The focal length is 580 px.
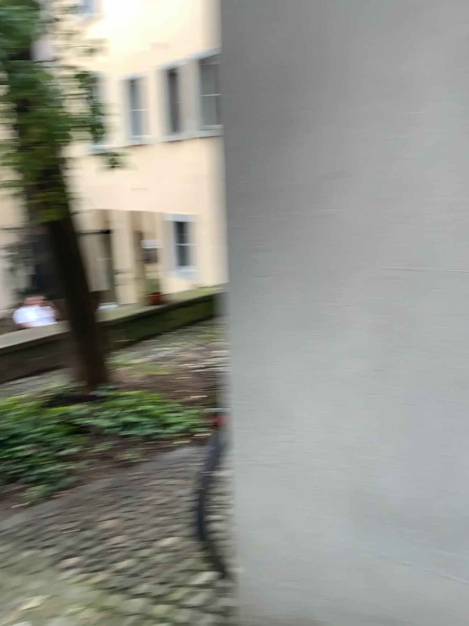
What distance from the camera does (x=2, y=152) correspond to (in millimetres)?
3521

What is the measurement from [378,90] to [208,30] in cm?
51

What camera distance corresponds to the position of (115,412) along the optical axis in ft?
14.9

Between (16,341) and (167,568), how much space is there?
2741 mm

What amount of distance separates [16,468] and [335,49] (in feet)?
10.7

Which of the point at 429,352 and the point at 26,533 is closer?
the point at 429,352

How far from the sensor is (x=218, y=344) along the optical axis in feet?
5.88

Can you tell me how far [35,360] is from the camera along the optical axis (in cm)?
481

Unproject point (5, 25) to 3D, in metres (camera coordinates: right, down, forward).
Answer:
(-1.05, -1.32, 2.65)

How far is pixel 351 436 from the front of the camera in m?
1.63

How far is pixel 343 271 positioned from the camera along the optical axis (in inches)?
60.3

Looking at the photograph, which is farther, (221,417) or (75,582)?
(75,582)

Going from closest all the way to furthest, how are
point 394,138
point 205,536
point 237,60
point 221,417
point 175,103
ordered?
point 394,138 → point 237,60 → point 175,103 → point 221,417 → point 205,536

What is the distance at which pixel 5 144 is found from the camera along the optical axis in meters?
3.47

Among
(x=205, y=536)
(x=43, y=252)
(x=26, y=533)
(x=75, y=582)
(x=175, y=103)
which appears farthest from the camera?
(x=43, y=252)

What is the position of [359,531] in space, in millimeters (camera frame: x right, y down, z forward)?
(365, 636, 1681)

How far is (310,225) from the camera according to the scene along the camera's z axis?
5.09 ft

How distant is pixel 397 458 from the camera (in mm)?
1573

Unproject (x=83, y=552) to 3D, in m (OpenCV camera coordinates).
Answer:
(-0.71, 1.13, 2.72)

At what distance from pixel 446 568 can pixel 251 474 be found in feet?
2.01

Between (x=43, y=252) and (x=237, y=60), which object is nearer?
(x=237, y=60)

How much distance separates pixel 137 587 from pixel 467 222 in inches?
76.8

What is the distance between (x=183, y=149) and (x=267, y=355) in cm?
65
